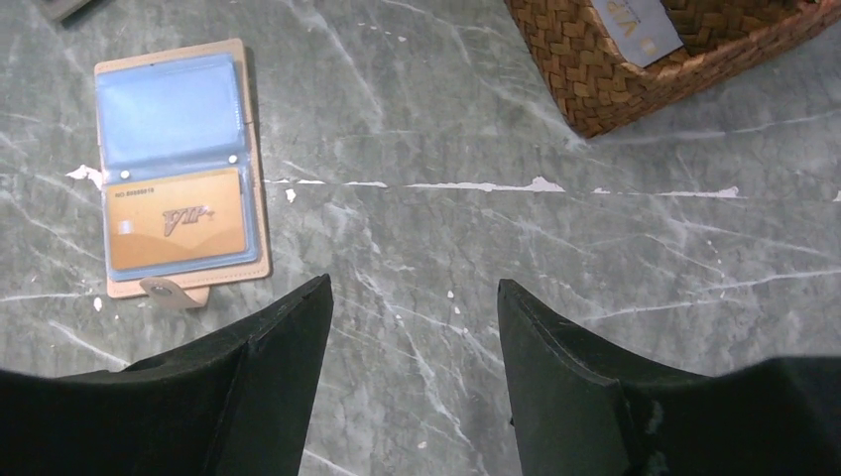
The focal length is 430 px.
Input: I'm trying to figure out where the gold VIP card is compared to the tips of the gripper fingers. Can you give me x, y, z in centimeters? The axes follow the camera: x right, y down, z forward.
Output: (-15.4, -2.7, 12.3)
